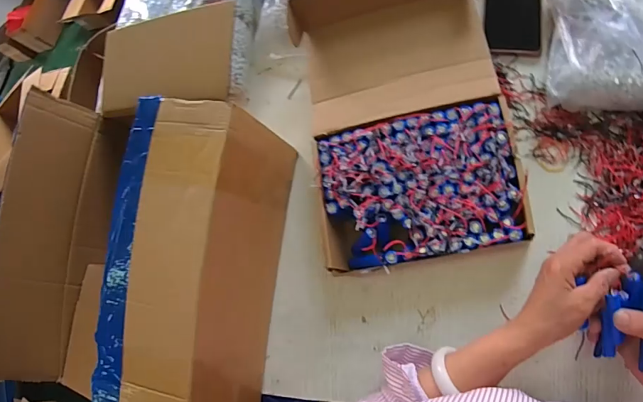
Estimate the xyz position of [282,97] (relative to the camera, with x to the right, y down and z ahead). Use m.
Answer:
(-0.057, -0.146, 0.611)

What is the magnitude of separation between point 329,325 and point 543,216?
10.90 inches

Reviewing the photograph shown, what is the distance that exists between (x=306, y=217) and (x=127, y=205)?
22.2cm

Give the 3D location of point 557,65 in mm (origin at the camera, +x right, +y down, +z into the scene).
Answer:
(258, -158, 426)

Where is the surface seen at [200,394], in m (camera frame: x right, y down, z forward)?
(-0.125, 0.186, 0.391)

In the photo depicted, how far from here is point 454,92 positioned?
45.0 cm

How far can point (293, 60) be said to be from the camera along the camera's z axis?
2.025 ft

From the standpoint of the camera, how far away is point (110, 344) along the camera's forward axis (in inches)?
15.82

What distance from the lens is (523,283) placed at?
16.93 inches

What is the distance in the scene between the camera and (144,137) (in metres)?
0.438

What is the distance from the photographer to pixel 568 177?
0.435m

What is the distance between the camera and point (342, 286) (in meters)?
0.506

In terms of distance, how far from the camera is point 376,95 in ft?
1.608

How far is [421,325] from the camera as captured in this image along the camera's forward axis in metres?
0.462

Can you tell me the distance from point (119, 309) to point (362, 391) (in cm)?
28.6
